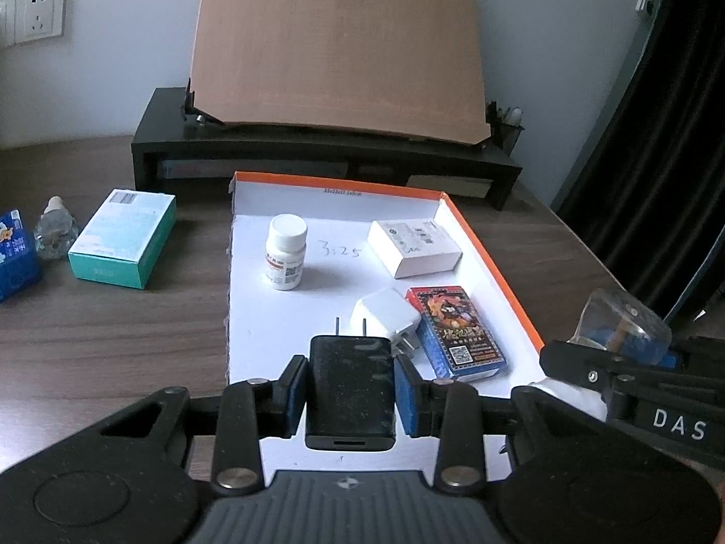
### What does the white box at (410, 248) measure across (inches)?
Roughly 3 inches

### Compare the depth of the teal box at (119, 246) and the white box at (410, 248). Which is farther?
The white box

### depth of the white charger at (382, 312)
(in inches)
Roughly 11 inches

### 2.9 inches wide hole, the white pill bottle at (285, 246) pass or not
Yes

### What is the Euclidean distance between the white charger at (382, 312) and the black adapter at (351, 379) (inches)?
Roughly 6 inches

